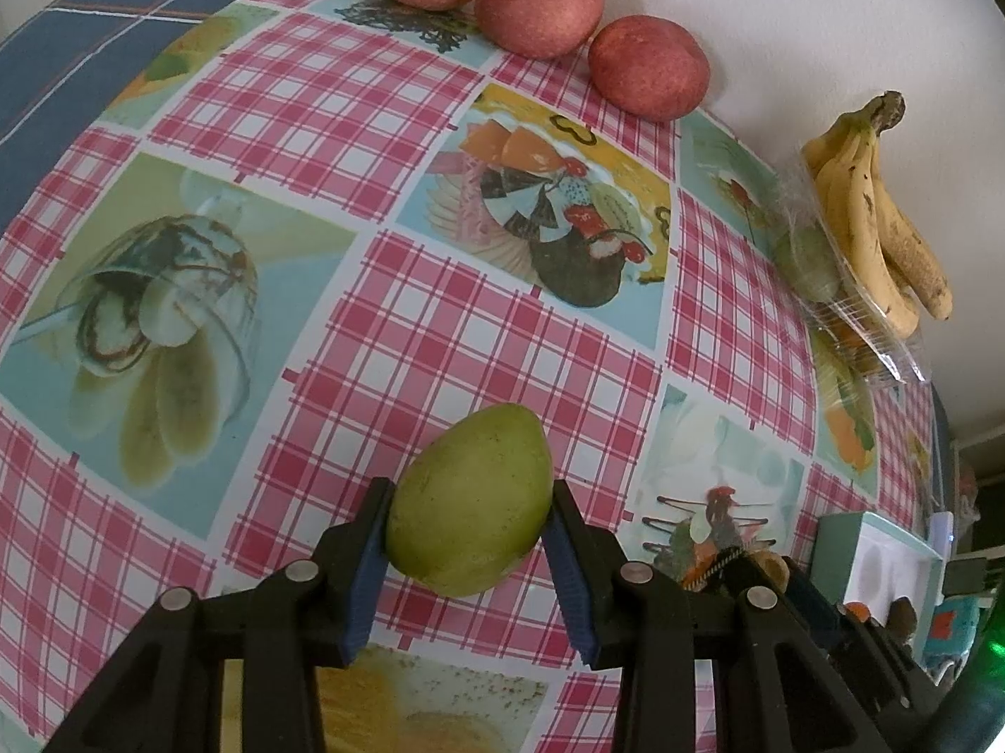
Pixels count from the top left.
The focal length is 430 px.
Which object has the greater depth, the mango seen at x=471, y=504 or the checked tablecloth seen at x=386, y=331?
The checked tablecloth
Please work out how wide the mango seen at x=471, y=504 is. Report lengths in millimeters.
49 millimeters
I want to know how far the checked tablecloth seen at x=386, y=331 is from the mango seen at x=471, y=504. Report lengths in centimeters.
6.9 centimeters
